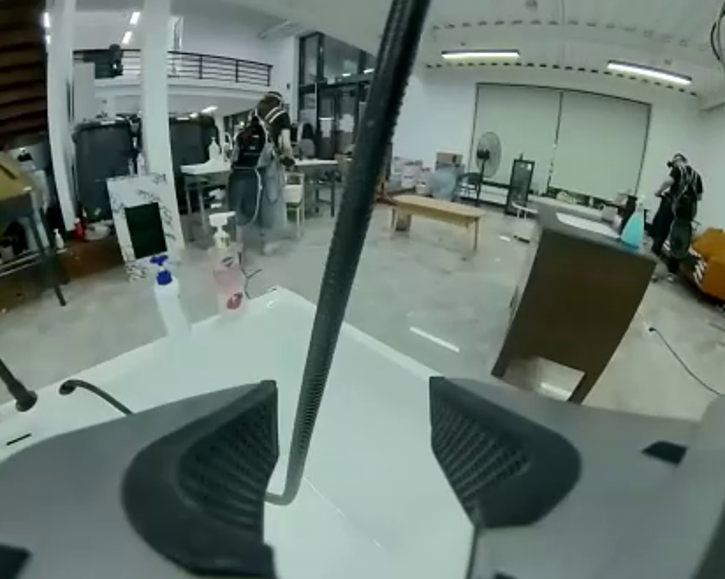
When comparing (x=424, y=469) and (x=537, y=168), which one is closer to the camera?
(x=424, y=469)

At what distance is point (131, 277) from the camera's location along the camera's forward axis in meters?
1.64

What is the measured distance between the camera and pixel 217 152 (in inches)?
88.57

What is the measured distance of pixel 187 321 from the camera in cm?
48.6

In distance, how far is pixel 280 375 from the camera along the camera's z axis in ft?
1.95

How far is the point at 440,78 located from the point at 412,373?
625.3cm

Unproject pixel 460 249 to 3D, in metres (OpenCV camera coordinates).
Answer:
(1.050, -0.419, 2.737)

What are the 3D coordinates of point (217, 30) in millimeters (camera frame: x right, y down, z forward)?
(-4000, -7093, 4665)

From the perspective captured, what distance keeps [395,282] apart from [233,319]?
1544 millimetres

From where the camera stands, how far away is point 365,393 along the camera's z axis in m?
0.52

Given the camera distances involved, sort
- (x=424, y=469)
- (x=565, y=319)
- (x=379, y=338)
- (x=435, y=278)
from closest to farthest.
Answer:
(x=424, y=469), (x=565, y=319), (x=379, y=338), (x=435, y=278)

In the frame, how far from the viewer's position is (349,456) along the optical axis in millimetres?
481

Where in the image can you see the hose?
[363,178]

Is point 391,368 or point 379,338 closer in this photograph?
point 391,368

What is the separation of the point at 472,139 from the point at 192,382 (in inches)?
238.38

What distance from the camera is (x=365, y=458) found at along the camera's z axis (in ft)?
1.56

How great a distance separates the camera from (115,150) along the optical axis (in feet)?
5.23

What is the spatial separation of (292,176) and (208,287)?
151.4cm
